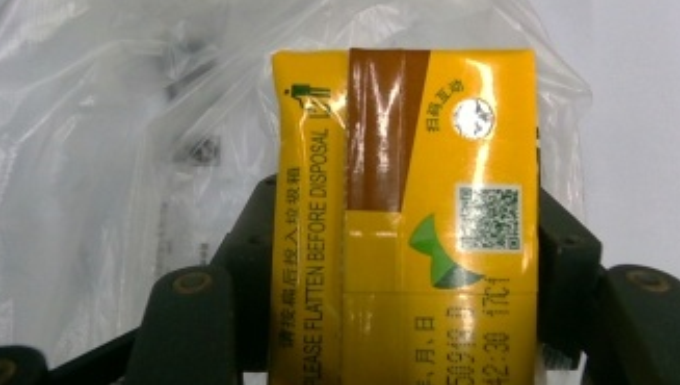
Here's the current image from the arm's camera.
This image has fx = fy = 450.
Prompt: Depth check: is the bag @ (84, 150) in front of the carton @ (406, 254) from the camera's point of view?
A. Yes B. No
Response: B

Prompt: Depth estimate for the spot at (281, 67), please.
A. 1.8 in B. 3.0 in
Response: B

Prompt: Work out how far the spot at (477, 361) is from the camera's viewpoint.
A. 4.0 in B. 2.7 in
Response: B

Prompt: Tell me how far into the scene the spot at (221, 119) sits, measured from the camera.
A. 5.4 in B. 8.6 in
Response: B

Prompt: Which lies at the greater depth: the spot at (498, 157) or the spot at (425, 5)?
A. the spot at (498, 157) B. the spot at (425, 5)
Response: B

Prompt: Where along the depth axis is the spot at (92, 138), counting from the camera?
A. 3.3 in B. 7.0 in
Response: B

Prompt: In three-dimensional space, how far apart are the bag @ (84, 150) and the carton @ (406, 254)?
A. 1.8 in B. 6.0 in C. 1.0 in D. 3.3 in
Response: B

